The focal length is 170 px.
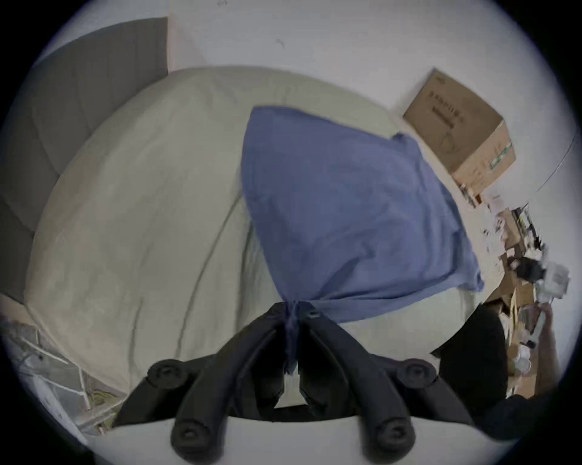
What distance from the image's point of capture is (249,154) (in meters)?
0.268

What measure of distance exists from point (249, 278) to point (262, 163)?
0.181 m

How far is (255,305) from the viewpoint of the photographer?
16.6cm

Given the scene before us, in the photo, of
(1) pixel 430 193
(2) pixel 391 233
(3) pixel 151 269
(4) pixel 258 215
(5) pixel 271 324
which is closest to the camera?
(5) pixel 271 324

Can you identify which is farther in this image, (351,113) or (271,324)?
(351,113)

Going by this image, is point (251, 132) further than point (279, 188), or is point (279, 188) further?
point (251, 132)

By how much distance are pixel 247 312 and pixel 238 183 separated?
17.3 centimetres

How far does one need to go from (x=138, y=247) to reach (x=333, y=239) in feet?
0.825

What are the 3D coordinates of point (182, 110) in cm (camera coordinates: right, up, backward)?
(-28.5, 32.4, -31.7)

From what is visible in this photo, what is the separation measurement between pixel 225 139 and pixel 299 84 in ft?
2.250

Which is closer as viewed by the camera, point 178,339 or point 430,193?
point 178,339

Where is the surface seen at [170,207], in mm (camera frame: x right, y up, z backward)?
(-159, 34, -191)

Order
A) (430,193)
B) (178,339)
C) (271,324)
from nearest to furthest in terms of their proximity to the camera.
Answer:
(271,324) → (178,339) → (430,193)

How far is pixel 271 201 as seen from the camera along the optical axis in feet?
0.762

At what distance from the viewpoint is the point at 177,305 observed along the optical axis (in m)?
0.141

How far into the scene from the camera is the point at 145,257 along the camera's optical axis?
152mm

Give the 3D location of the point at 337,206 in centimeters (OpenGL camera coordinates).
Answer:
(7.3, 4.2, -26.2)

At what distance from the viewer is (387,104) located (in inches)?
32.82

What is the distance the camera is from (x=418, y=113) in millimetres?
720

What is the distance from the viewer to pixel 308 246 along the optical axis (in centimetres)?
21.2

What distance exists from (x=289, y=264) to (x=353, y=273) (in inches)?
3.37

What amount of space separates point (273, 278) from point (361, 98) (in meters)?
1.204

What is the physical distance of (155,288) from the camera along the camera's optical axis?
0.141 meters
